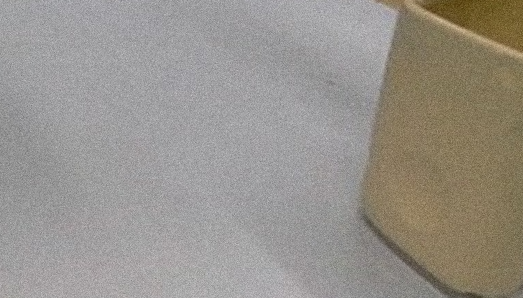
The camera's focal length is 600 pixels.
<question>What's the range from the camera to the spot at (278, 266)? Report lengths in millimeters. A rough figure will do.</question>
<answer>around 266 millimeters</answer>
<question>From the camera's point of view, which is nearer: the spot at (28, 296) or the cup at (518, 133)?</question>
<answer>the cup at (518, 133)</answer>
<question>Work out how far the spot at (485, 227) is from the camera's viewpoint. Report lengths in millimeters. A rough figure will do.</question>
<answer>around 230 millimeters</answer>
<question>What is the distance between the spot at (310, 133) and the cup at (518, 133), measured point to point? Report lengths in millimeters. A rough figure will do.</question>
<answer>around 162 millimeters</answer>
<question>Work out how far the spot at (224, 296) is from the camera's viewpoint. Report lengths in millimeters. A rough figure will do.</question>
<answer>around 249 millimeters</answer>
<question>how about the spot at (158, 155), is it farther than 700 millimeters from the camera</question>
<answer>no</answer>
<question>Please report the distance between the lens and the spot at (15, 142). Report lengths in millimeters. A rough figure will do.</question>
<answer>around 329 millimeters</answer>
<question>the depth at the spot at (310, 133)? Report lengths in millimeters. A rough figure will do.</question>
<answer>around 359 millimeters</answer>
